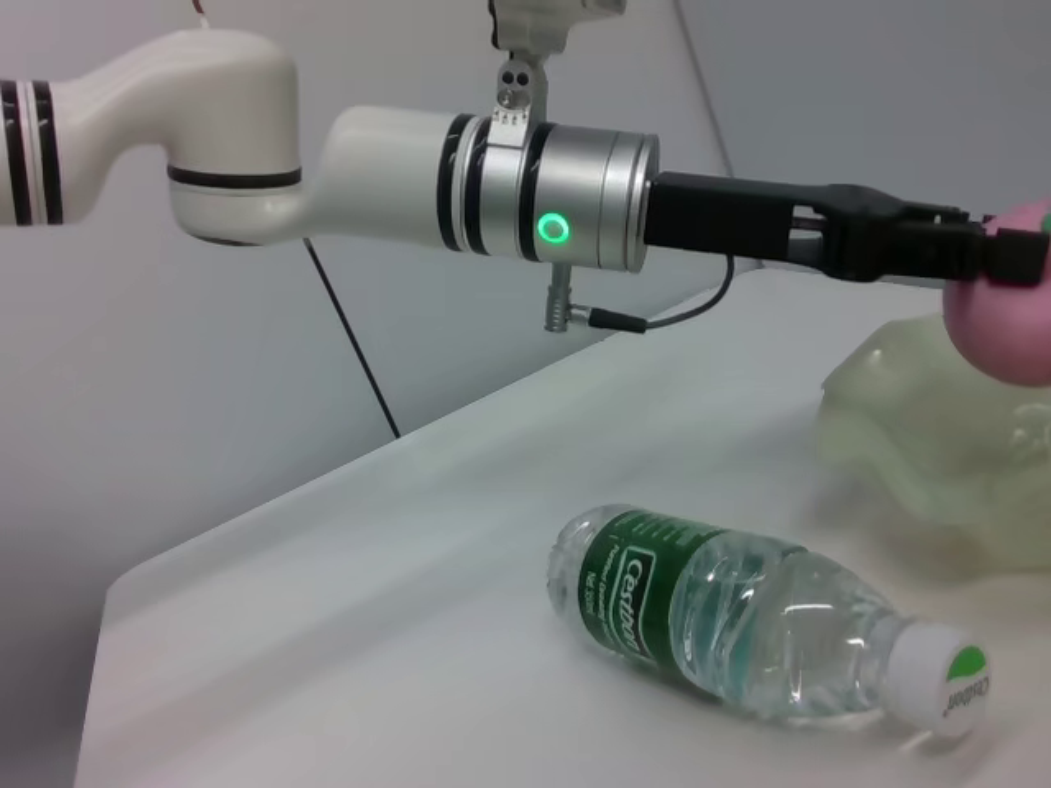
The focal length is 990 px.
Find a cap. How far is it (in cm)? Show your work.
Position in the image: (936, 688)
Edge pixels: (928, 729), (948, 626)
Span in pixels = √((948 − 928)² + (729 − 626)²) = 105 px
True span ≈ 3.1 cm
Distance from the camera = focal length × true span / span in pixels = 990 × 3.1 / 105 = 29.2 cm
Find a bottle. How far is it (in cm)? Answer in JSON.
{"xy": [772, 627], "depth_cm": 33.0}
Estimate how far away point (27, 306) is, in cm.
73.8
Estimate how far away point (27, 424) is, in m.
0.747
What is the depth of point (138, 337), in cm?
75.9
